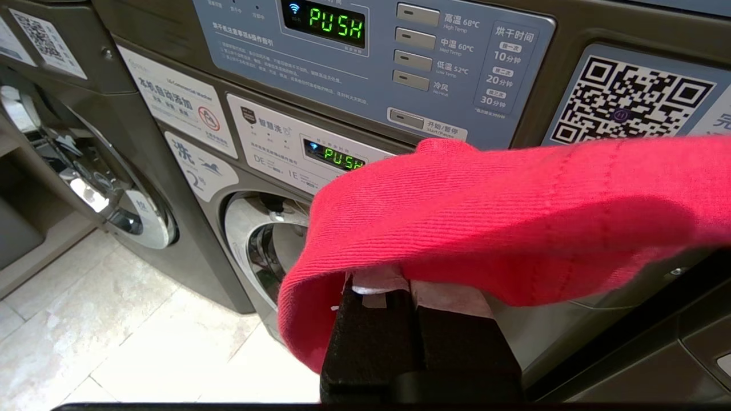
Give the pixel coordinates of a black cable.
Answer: I don't see any black cable in this image.
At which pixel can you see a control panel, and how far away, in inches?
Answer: (365, 57), 10.6 inches
